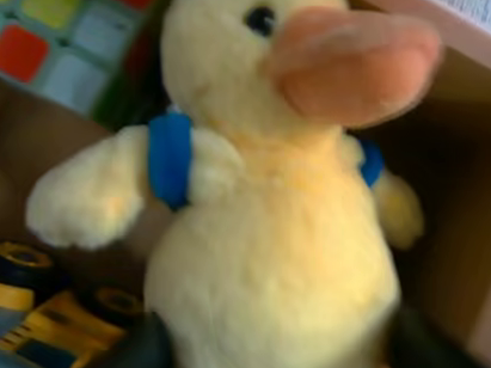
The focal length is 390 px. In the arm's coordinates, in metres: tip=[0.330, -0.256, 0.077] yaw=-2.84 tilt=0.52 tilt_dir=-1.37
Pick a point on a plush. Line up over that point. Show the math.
Plush: pixel (272, 294)
Where the gripper would land: (282, 321)
Offset right in the image ≈ -0.004 m
Offset up in the image ≈ 0.012 m
Image right, in the arm's axes = (cos(yaw), sin(yaw)) = (cos(-2.84), sin(-2.84)) = (-0.955, -0.297)
Image up, in the arm's axes = (-sin(yaw), cos(yaw)) = (0.297, -0.955)
Move = offset right * image right + offset up * image up = -0.004 * (-0.955, -0.297) + 0.012 * (0.297, -0.955) = (0.007, -0.010) m
Target = tip + move = (0.330, -0.256) + (0.007, -0.010) = (0.337, -0.266) m
Length of the move = sqrt(0.007^2 + (-0.010)^2) = 0.012 m
Lined up before the move (within 0.02 m)? 0.012 < 0.02, so yes
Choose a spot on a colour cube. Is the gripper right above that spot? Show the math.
Colour cube: pixel (54, 26)
Where the gripper would land: (282, 321)
Offset right in the image ≈ -0.073 m
Offset up in the image ≈ 0.086 m
Image right, in the arm's axes = (cos(yaw), sin(yaw)) = (cos(-2.84), sin(-2.84)) = (-0.955, -0.297)
Image up, in the arm's axes = (-sin(yaw), cos(yaw)) = (0.297, -0.955)
Move = offset right * image right + offset up * image up = -0.073 * (-0.955, -0.297) + 0.086 * (0.297, -0.955) = (0.095, -0.060) m
Target = tip + move = (0.330, -0.256) + (0.095, -0.060) = (0.425, -0.316) m
Length of the move = sqrt(0.095^2 + (-0.060)^2) = 0.112 m
Lined up (within 0.02 m)? 0.112 >= 0.02, so no
